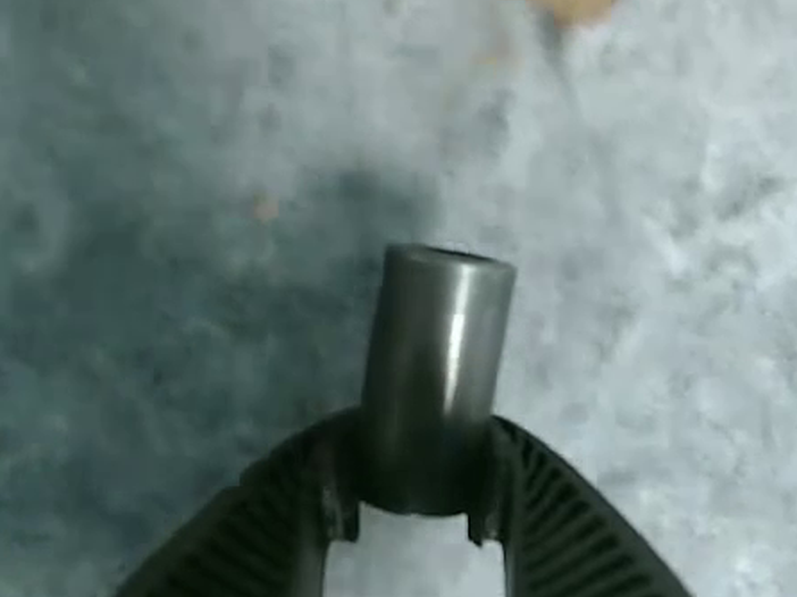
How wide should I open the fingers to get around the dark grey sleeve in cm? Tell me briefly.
Maybe 1.9 centimetres.
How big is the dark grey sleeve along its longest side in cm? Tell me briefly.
3.8 centimetres, roughly.
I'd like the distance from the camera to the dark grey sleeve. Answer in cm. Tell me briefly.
That's 11.1 centimetres.
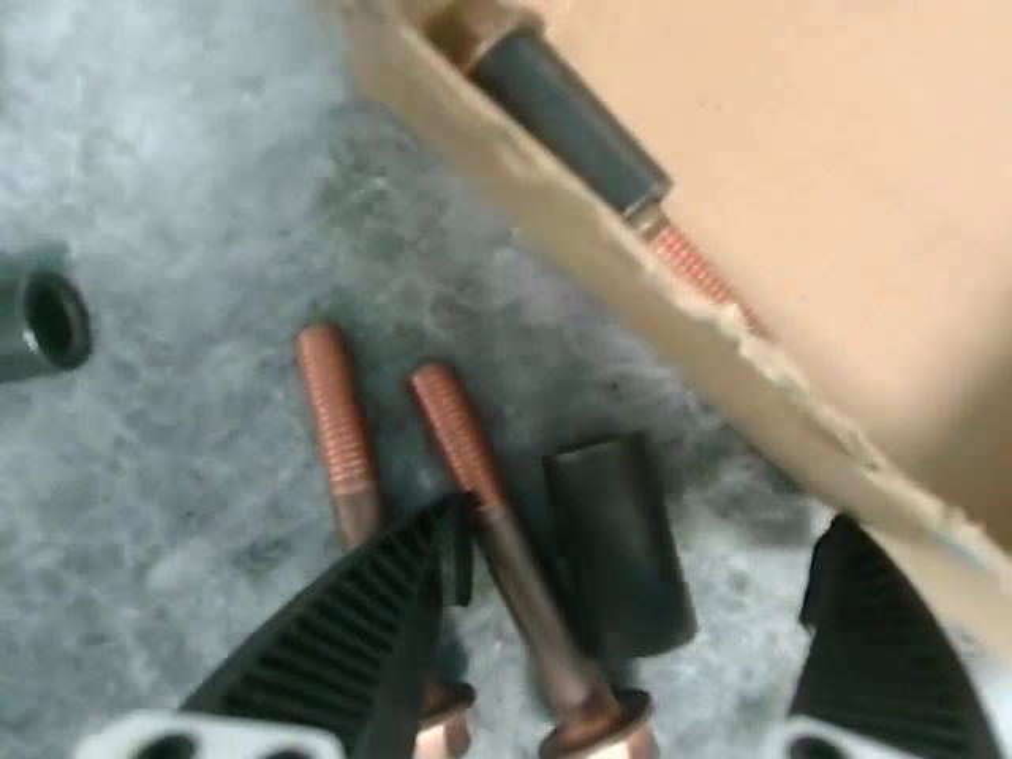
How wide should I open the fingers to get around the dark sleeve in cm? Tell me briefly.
Maybe 2.0 centimetres.
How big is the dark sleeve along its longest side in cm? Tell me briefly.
3.6 centimetres, roughly.
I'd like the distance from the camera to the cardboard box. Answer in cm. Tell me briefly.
That's 13.6 centimetres.
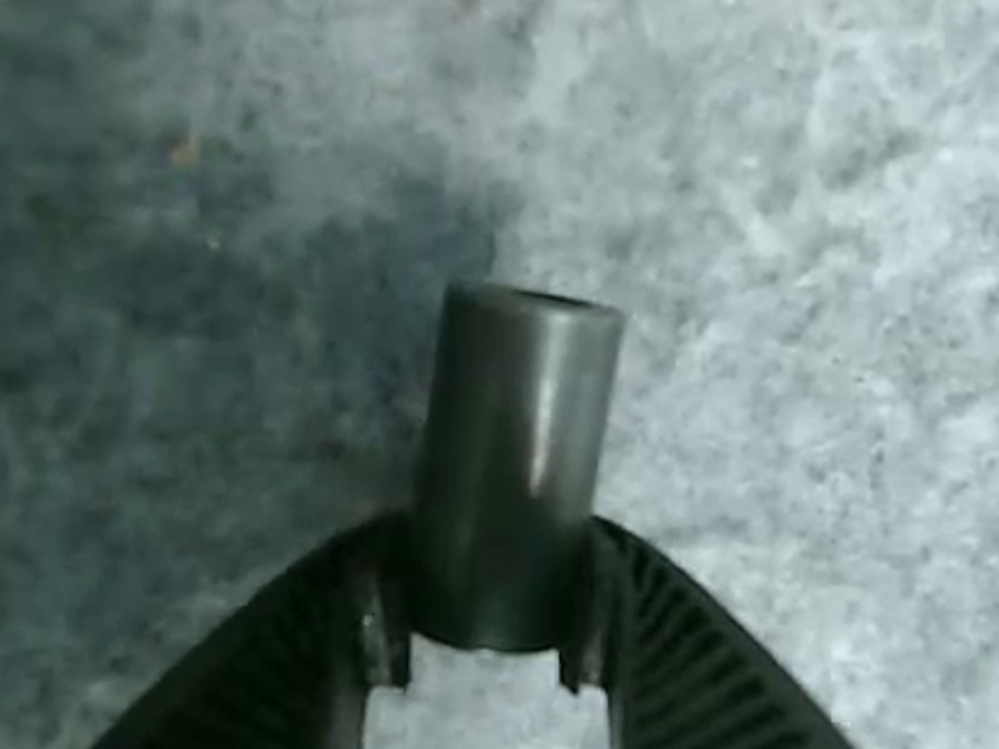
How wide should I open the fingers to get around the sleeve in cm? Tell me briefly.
Maybe 1.8 centimetres.
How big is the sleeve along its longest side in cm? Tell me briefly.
3.7 centimetres, roughly.
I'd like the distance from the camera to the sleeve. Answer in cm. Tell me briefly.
That's 11.1 centimetres.
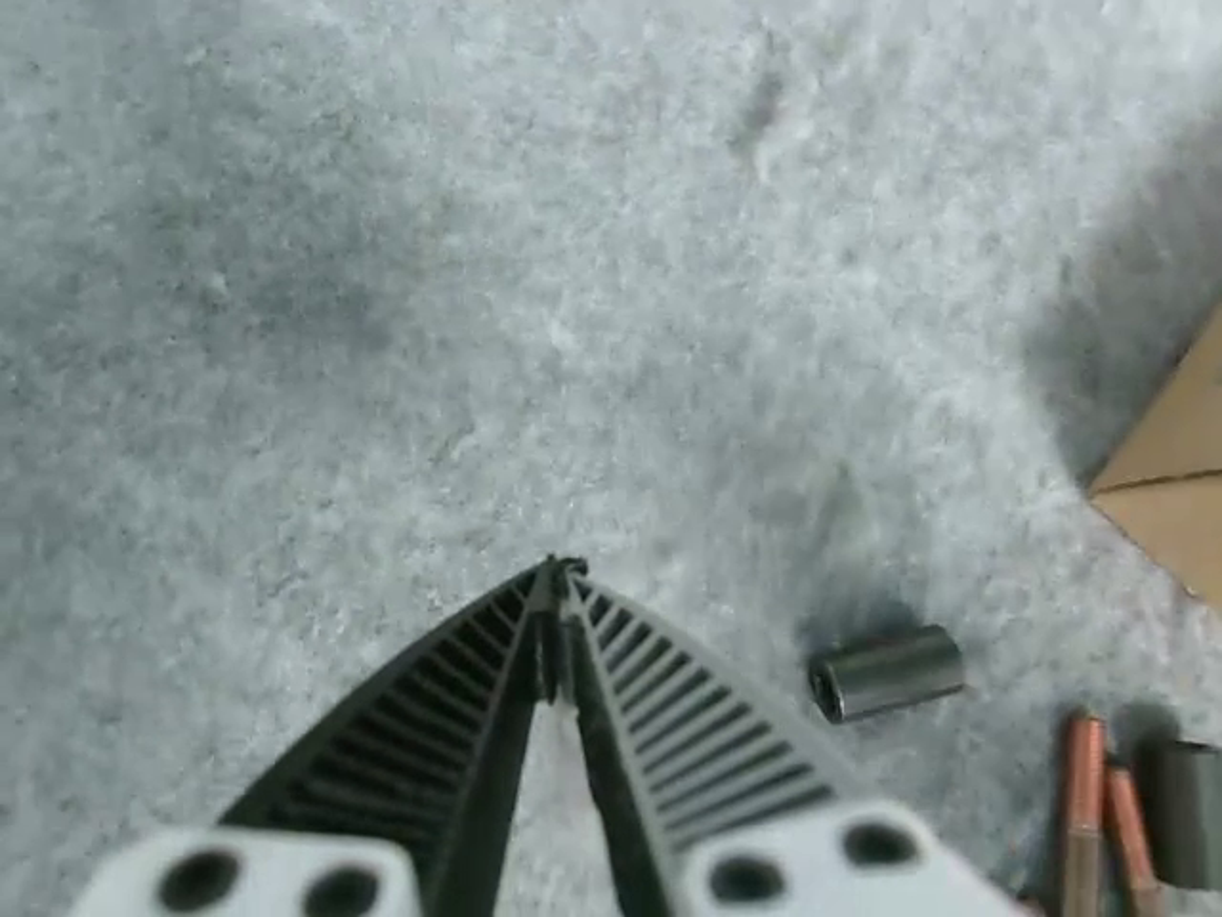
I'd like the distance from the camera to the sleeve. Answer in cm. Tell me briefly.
That's 20.3 centimetres.
